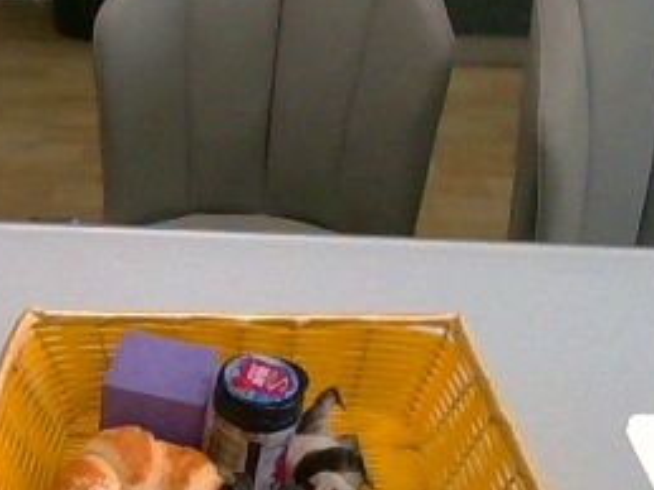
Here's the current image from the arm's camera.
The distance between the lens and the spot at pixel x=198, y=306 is 76.6 cm.
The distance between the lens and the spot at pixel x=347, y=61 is 120.4 cm.
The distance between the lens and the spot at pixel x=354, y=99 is 121.5 cm.
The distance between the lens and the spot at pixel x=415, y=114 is 118.0 cm.
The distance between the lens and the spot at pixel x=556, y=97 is 114.5 cm.
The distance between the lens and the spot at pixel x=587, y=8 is 114.6 cm.
